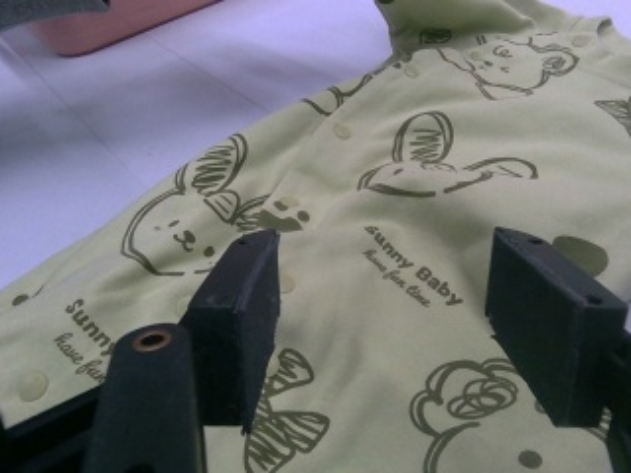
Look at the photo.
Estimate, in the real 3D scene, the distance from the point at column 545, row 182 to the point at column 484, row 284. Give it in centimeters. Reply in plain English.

Taking depth into account, the point at column 545, row 182 and the point at column 484, row 284 are 5 cm apart.

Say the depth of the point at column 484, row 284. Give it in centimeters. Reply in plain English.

The distance from the camera to the point at column 484, row 284 is 16 cm.

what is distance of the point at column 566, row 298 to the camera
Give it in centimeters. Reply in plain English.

Along the camera's viewing axis, the point at column 566, row 298 is 7 cm out.

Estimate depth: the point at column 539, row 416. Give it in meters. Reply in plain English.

Along the camera's viewing axis, the point at column 539, row 416 is 0.13 m out.

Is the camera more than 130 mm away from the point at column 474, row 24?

Yes.

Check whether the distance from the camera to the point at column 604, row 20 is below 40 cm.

Yes.

